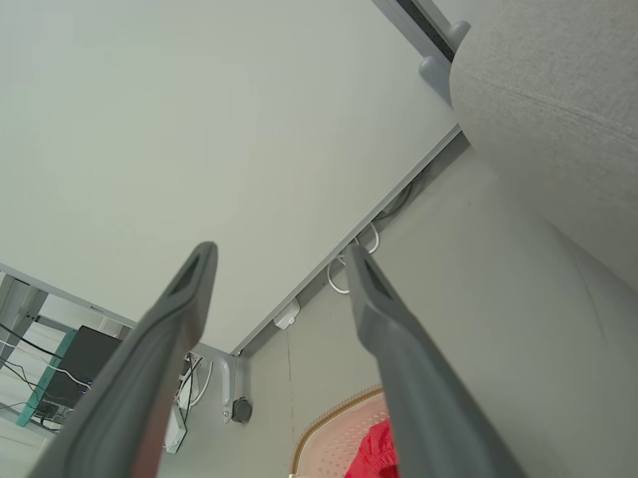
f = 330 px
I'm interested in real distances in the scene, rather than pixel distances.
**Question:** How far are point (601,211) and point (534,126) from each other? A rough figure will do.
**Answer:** Roughly 8 cm

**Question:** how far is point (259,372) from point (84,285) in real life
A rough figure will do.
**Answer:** Roughly 56 cm

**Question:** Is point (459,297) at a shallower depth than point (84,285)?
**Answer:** Yep

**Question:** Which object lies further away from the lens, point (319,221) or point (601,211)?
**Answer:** Point (319,221)

